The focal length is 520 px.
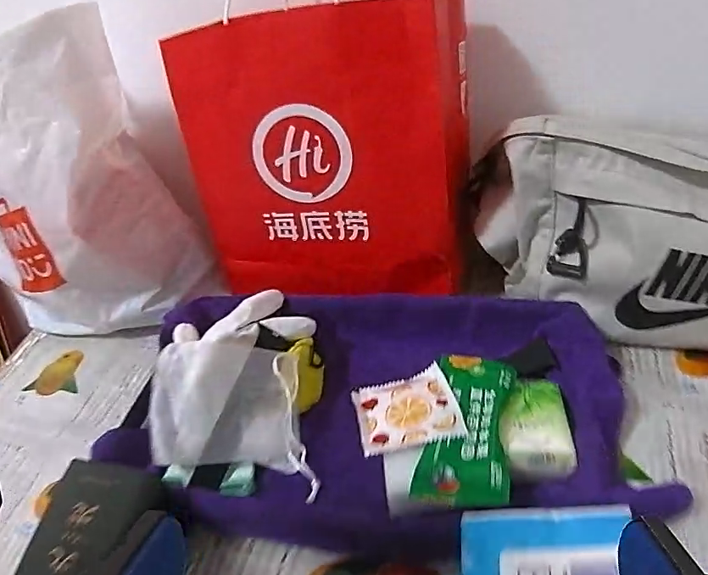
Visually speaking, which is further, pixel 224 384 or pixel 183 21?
pixel 183 21

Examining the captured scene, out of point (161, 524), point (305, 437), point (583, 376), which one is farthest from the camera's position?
point (305, 437)

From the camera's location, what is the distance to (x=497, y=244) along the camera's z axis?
1.416ft

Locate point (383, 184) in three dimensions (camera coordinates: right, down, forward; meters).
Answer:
(0.022, -0.081, 0.406)

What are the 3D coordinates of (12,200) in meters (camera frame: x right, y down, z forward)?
(-0.311, -0.091, 0.400)

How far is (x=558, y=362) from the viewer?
1.158 ft

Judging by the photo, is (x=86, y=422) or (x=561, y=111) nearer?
(x=86, y=422)

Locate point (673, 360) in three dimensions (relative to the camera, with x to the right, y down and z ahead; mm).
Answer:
(270, 54, 381)

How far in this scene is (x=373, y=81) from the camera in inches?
14.30

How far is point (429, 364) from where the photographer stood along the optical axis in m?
0.406

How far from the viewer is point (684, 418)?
328 millimetres

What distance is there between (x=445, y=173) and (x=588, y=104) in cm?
18.3

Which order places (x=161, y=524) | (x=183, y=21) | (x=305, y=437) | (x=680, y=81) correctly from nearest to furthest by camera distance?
(x=161, y=524)
(x=305, y=437)
(x=680, y=81)
(x=183, y=21)

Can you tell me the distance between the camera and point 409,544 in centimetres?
26.5

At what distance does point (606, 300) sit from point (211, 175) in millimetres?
350

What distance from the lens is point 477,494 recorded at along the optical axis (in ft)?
0.870

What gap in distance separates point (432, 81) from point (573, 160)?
122mm

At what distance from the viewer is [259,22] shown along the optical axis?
0.360 metres

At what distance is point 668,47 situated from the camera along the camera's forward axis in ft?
1.276

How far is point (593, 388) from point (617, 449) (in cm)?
4.7

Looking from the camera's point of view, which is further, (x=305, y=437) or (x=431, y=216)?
(x=431, y=216)

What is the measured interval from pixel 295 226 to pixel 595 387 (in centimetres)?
27.6

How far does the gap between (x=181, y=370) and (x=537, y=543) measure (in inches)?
10.27
